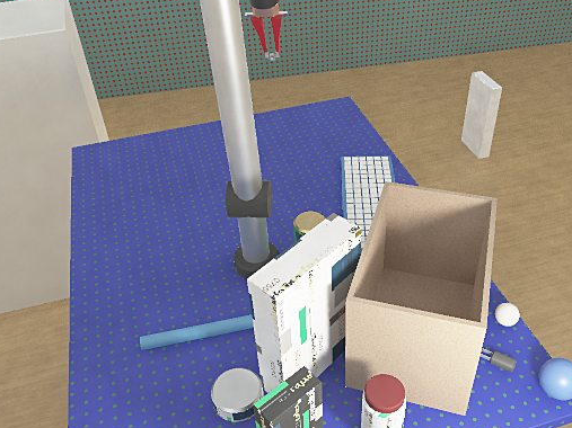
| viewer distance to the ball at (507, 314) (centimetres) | 105.3 |
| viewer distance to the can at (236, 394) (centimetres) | 96.4 |
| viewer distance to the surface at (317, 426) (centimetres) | 86.5 |
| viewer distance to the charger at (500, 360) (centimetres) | 100.0 |
